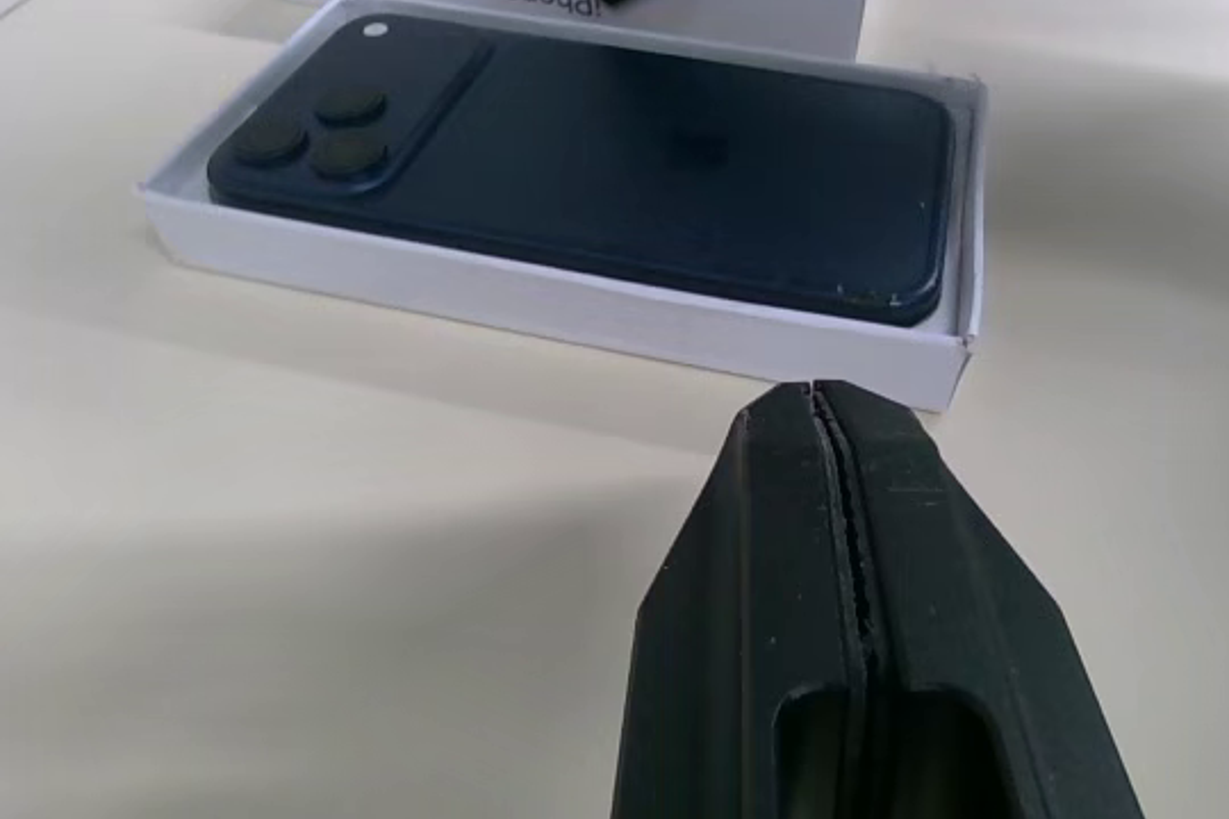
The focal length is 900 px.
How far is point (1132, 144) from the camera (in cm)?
24.5
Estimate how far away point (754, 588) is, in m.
0.063
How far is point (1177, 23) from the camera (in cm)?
29.5
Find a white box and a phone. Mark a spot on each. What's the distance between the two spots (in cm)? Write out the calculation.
White box: pixel (913, 367), depth: about 16.7 cm
Phone: pixel (458, 117), depth: about 19.8 cm
Difference in the image plane: about 10.9 cm
Depth difference = 19.8 - 16.7 = 3.1 cm
Distance = sqrt(difference in the image plane^2 + depth difference^2) = sqrt(10.9^2 + 3.1^2) = 11.3 cm
